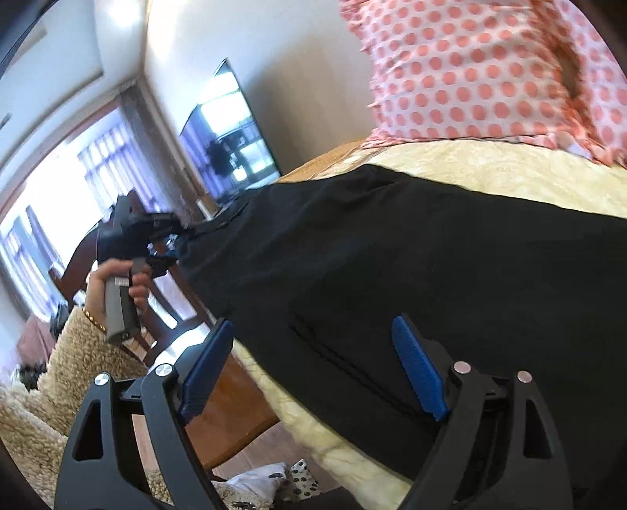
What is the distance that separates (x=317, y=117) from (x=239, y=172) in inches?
22.50

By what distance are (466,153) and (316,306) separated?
0.32 metres

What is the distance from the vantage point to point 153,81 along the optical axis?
1.88 metres

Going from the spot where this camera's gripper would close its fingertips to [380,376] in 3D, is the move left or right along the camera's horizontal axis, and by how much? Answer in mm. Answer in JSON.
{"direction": "right", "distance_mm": 33}

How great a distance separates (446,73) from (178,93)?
7.226 ft

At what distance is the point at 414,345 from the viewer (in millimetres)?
86

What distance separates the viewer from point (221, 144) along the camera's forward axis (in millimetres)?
1144

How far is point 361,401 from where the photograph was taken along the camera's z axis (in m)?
0.10

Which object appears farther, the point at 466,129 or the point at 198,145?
the point at 198,145

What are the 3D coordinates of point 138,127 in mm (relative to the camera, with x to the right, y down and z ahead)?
(-2266, -1675, 2197)

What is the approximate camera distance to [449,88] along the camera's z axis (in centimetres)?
29.4

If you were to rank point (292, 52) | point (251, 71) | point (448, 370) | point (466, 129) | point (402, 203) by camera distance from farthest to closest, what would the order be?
point (251, 71) > point (292, 52) > point (466, 129) > point (402, 203) > point (448, 370)

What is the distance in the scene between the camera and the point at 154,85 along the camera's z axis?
1.90 metres

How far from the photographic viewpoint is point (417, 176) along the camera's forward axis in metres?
0.28

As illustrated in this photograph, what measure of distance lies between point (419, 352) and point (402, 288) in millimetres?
71

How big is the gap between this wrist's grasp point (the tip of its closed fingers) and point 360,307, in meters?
0.04

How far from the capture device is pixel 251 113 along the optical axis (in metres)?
0.79

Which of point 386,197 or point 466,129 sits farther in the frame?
point 466,129

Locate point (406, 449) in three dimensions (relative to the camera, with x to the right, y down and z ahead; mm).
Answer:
(39, 81, 71)

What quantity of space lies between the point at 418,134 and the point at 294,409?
0.49m

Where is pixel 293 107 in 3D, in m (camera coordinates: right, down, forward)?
(-0.074, -0.574, 0.805)

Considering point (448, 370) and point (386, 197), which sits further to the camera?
point (386, 197)

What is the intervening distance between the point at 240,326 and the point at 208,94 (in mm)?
1198

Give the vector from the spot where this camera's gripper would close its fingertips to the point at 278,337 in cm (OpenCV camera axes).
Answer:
(-2.5, 2.0, 3.0)

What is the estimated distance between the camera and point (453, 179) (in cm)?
23.7

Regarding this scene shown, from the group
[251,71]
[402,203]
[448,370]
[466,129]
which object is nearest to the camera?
[448,370]

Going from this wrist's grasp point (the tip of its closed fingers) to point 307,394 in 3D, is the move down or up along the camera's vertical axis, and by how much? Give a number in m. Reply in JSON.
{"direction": "down", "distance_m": 0.039}
